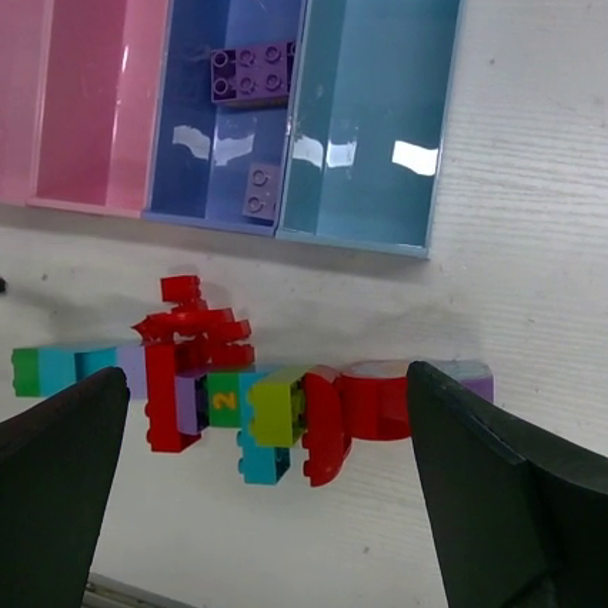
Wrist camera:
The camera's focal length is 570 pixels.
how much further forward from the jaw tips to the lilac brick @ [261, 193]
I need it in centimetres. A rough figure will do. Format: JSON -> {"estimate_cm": 18}
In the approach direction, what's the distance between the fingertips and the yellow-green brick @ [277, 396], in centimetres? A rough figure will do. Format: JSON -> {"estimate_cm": 6}
